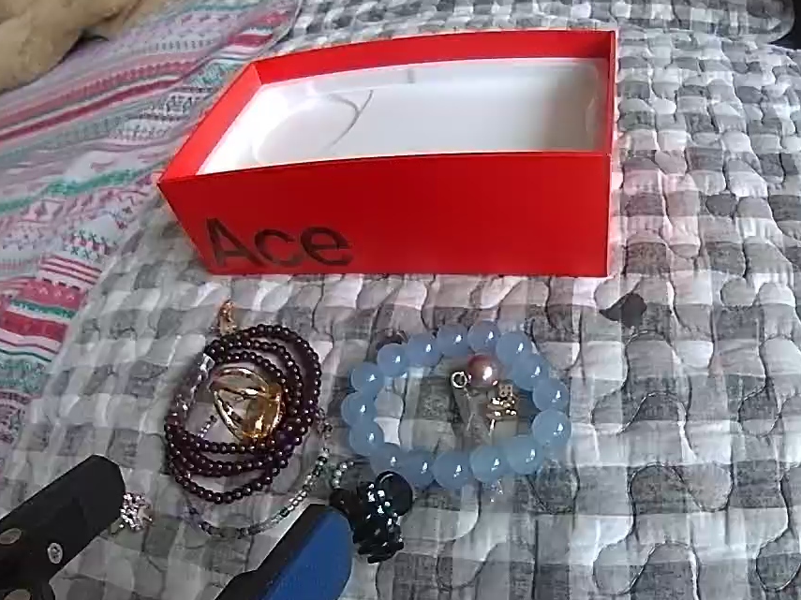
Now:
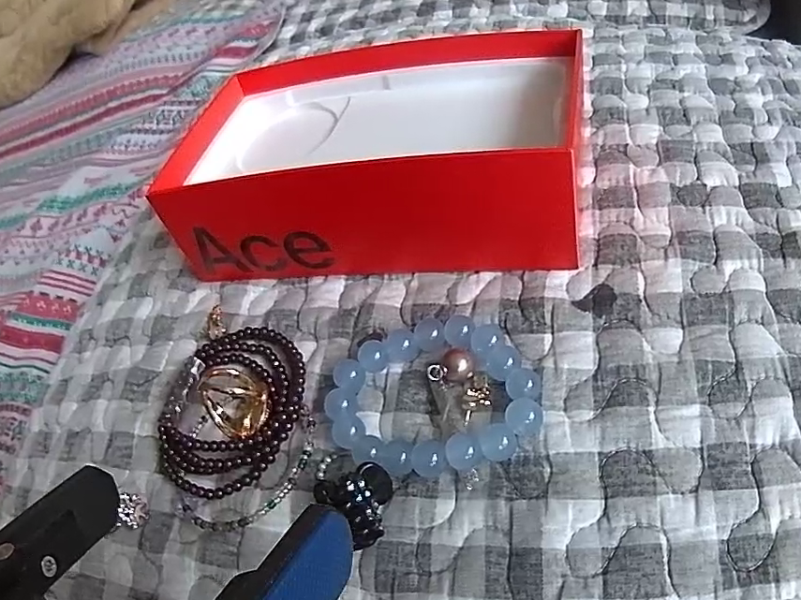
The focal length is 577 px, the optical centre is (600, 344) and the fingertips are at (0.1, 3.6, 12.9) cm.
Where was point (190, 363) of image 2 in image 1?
[199, 360]
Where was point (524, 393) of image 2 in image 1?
[552, 404]
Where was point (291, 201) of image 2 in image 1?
[310, 195]
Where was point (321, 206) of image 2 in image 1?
[341, 201]
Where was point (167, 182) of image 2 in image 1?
[179, 170]
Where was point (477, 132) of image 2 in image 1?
[504, 131]
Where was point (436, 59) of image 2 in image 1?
[460, 55]
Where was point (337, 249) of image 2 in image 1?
[356, 247]
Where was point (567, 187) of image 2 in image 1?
[598, 192]
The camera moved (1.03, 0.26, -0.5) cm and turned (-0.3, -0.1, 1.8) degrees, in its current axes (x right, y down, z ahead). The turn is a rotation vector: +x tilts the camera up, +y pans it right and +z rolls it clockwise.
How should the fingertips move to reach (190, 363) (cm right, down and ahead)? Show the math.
Same point in image 1: (199, 360)
Lens distortion: too large to triangulate
Depth ≈ 19.5 cm
Right of the camera ≈ -17.0 cm
Down from the camera ≈ 0.8 cm
Offset = (right, down, depth) - fingertips = (-17.0, 0.8, 19.5) - (0.1, 3.6, 12.9) = (-17.1, -2.8, 6.6) cm
Between the fingers? no
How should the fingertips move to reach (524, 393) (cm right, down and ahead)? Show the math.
Same point in image 1: (552, 404)
Lens distortion: small
Without the rotation = (552, 404) rotated by (0.3, 0.1, -1.8) degrees = (555, 402)
Disparity in x = 555 - 524 = 31 px
Pixels from centre = 555 - 600 = -45 px
Depth = (focal length × move right - pixels from centre × move ahead) / disparity = (577 × 1.03 - (-45) × (-0.5)) / 31 = (594.31 - 22.5) / 31 = 571.81 / 31 = 18.4 cm
Right of the camera = (x - centre x) × depth / focal length = (524 - 600) × 18.4 / 577 = -2.4 cm
Down from the camera = (y - centre y) × depth / focal length = (393 - 344) × 18.4 / 577 = 1.6 cm
Offset = (right, down, depth) - fingertips = (-2.4, 1.6, 18.4) - (0.1, 3.6, 12.9) = (-2.5, -2.0, 5.5) cm
Between the fingers? no
